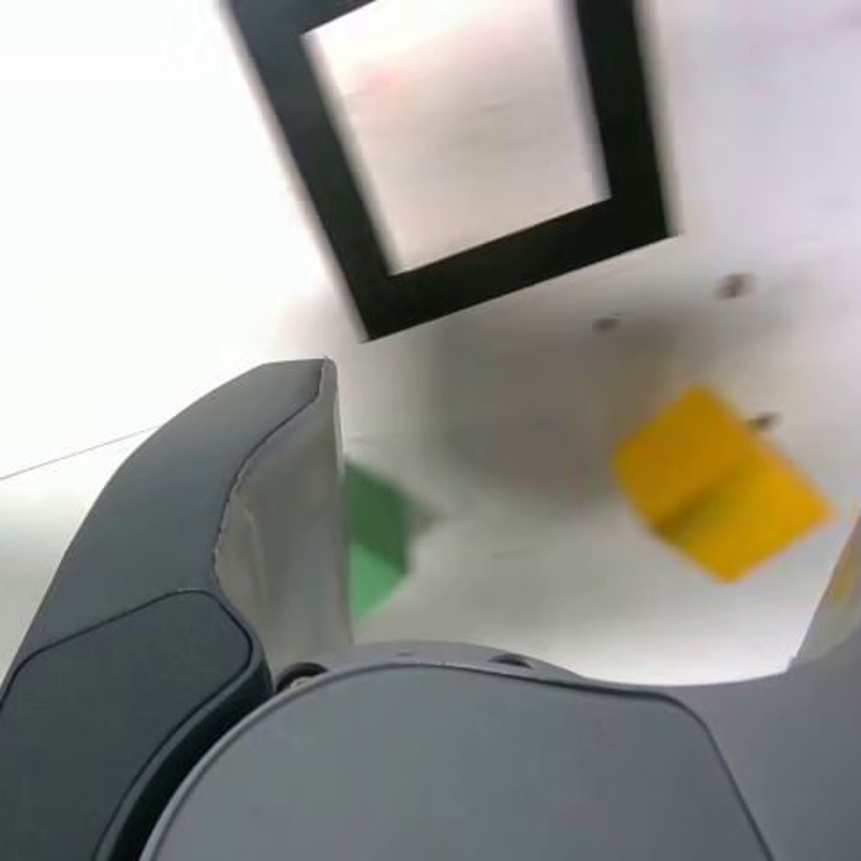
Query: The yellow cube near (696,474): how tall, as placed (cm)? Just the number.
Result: 4.6
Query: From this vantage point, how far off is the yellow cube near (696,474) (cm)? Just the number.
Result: 21.5
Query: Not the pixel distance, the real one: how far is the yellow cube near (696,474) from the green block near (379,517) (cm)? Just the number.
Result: 10.2
